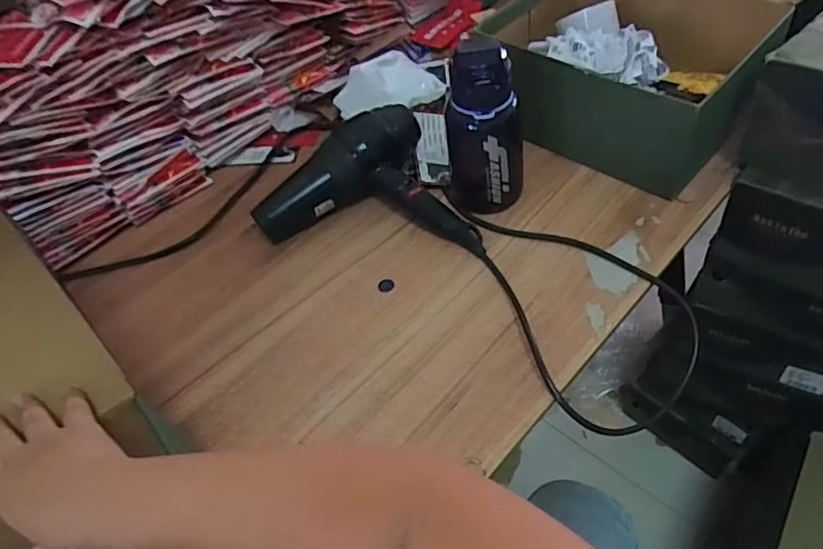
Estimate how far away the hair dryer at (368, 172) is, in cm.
68.7
